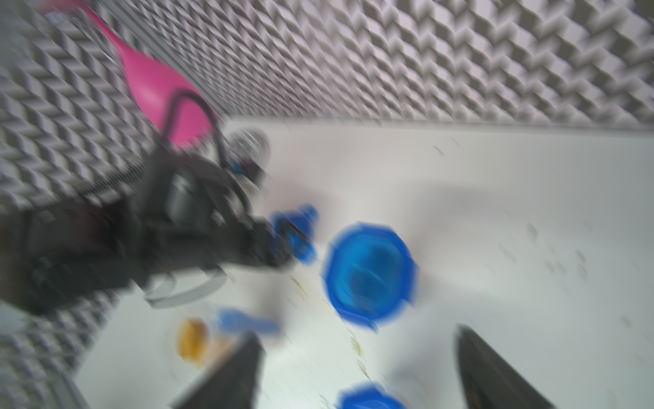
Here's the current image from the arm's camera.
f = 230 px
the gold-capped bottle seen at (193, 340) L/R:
Left.
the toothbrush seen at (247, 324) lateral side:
Left.
